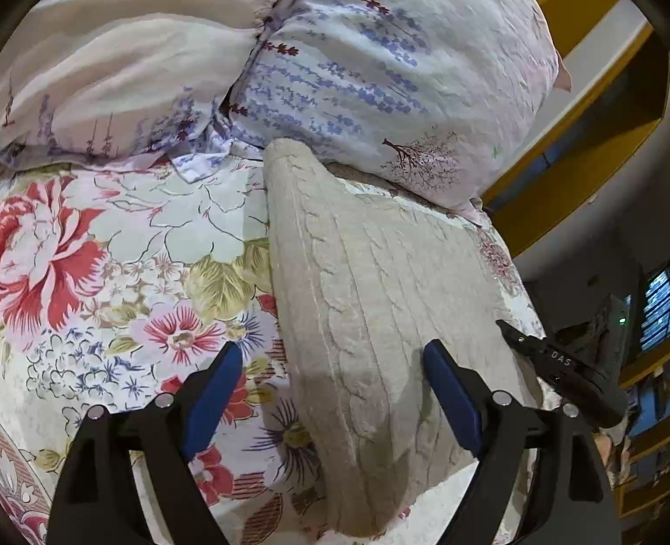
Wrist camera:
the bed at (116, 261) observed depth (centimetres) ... 11.1
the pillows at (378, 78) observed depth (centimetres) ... 19.3
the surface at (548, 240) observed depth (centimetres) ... 132.4
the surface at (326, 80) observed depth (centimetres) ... 18.7
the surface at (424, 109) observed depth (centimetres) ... 22.5
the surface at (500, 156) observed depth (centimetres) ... 30.9
